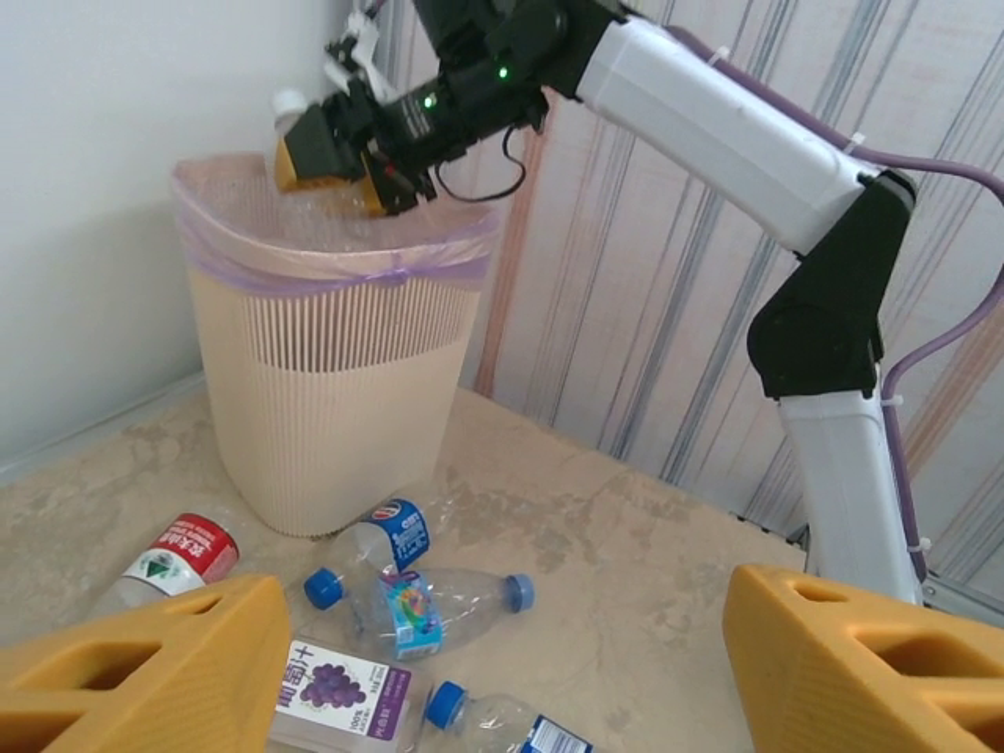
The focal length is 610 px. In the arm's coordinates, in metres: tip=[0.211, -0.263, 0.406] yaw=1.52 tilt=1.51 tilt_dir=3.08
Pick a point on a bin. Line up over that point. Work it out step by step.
Bin: at (336, 330)
Going straight down, the gripper lands: below the image
Gap right in the image ≈ -0.100 m
Gap up in the image ≈ 0.343 m
Image right, in the arm's axes = (cos(yaw), sin(yaw)) = (cos(1.52), sin(1.52)) = (0.051, 0.999)
Image up, in the arm's axes = (-sin(yaw), cos(yaw)) = (-0.999, 0.051)
Move = gap right · image right + gap up · image up = -0.100 · (0.051, 0.999) + 0.343 · (-0.999, 0.051) = (-0.348, -0.082) m
Target = tip + move = (0.211, -0.263) + (-0.348, -0.082) = (-0.137, -0.345) m
Distance to move = √((-0.348)² + (-0.082)²) = 0.358 m
Already lined up (within 0.02 m)? 0.358 ≥ 0.02, so no
